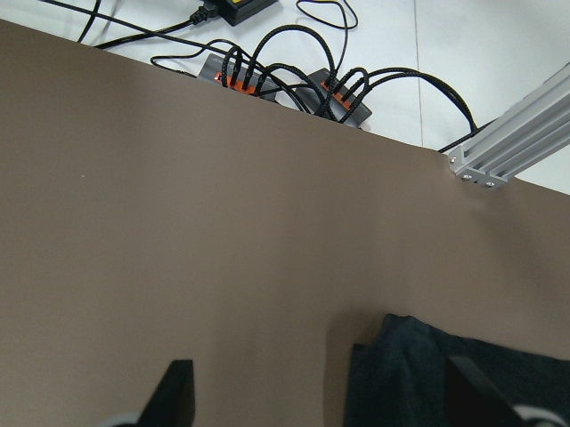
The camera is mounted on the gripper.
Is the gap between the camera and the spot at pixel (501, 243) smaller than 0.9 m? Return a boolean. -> True
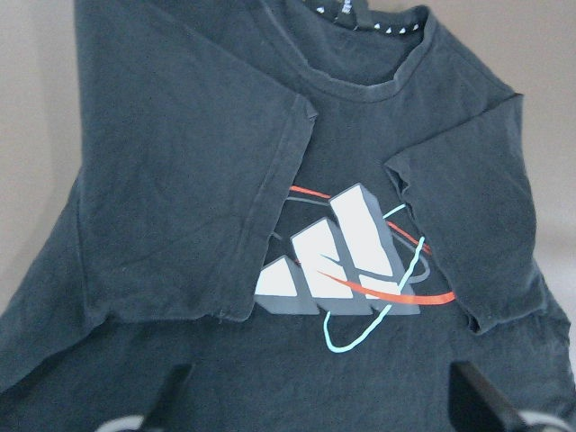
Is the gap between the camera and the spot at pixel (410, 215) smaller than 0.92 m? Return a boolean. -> True
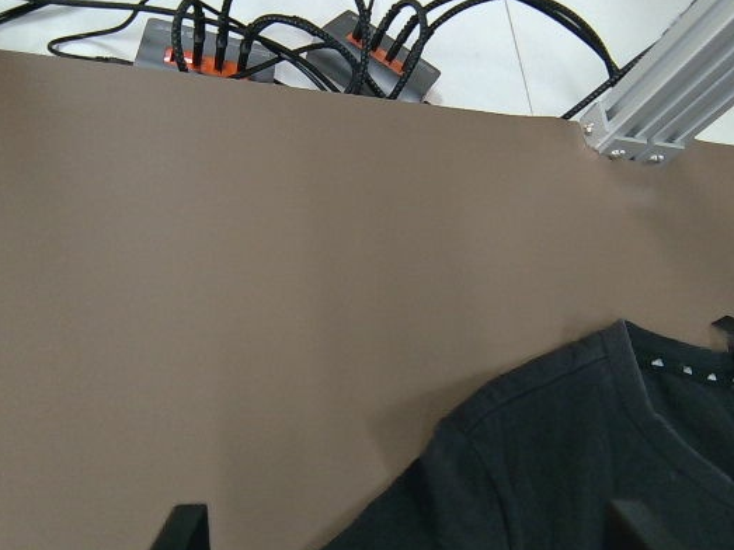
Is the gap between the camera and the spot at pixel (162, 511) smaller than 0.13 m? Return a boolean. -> False
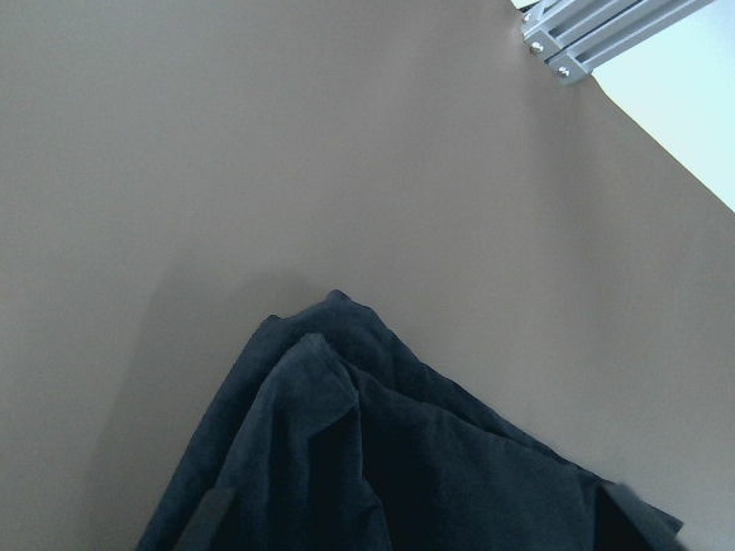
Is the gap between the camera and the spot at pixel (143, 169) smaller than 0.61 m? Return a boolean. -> True
